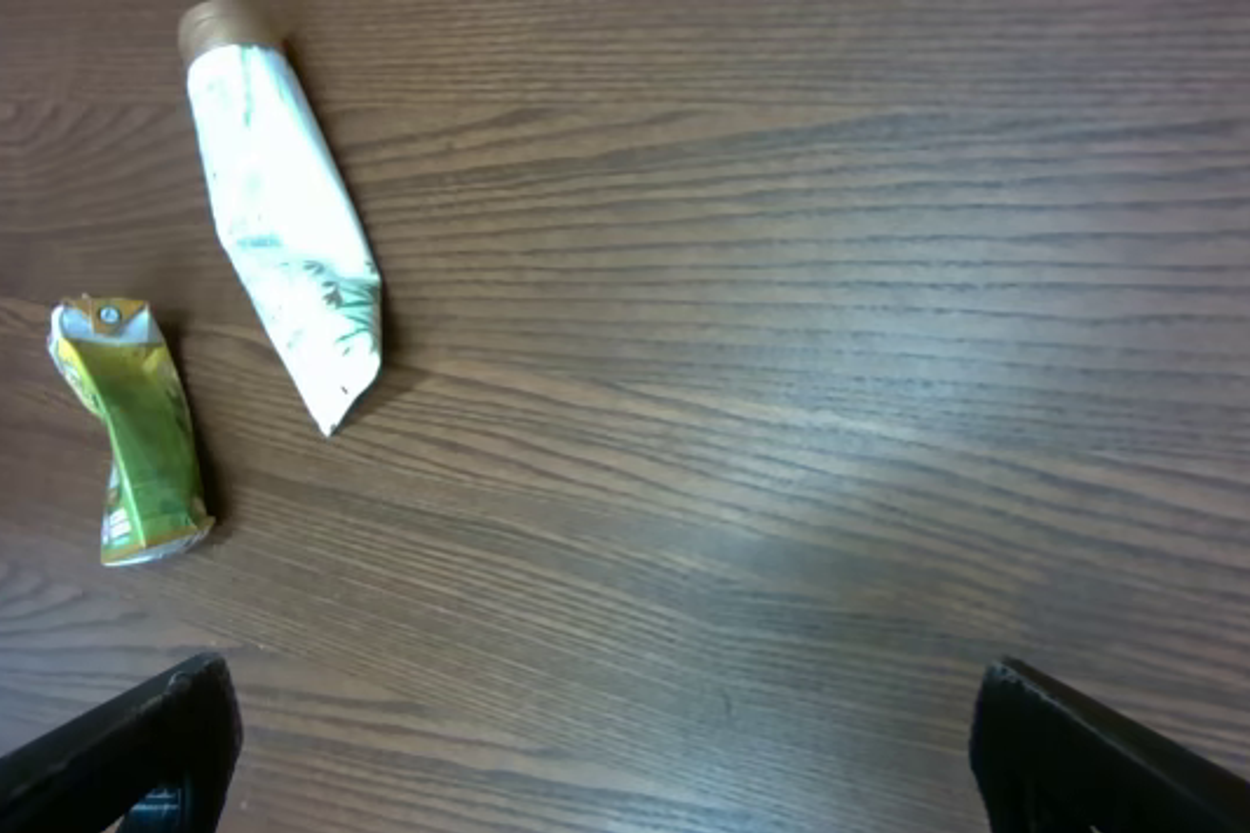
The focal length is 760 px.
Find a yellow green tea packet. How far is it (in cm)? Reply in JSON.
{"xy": [109, 350], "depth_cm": 37.5}
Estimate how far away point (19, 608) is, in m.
0.461
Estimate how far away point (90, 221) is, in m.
0.452
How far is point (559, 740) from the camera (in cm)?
33.5
